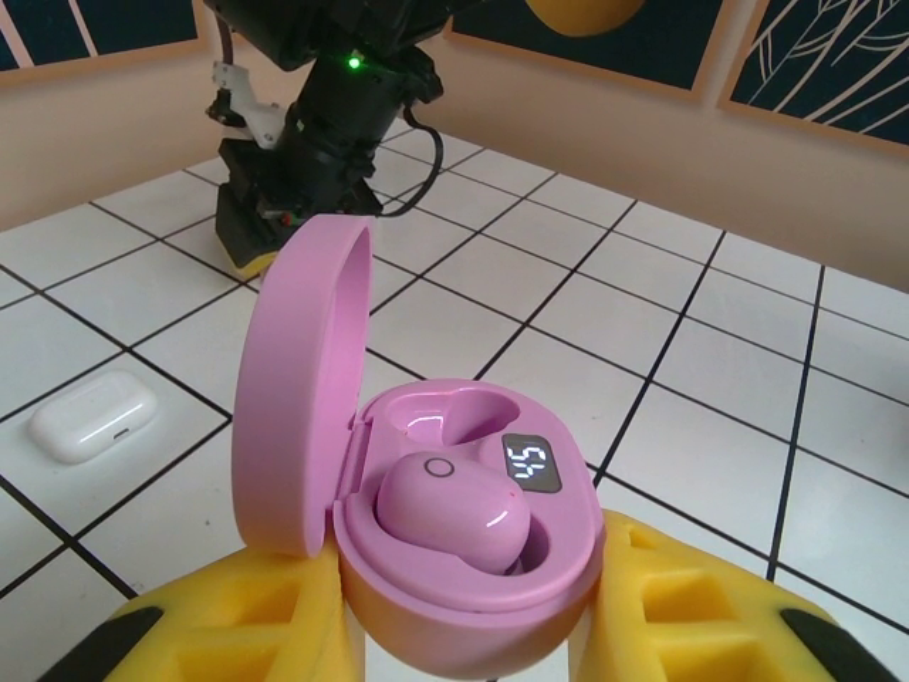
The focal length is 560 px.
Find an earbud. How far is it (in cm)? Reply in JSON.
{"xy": [452, 505], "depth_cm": 7.3}
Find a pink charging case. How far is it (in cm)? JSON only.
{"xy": [335, 472], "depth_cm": 8.5}
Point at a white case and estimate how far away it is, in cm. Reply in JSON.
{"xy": [95, 415], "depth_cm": 30.4}
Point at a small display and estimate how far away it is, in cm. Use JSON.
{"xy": [529, 453], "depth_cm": 9.4}
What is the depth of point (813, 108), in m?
0.566
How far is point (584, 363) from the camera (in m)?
0.411
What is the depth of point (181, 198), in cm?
53.1
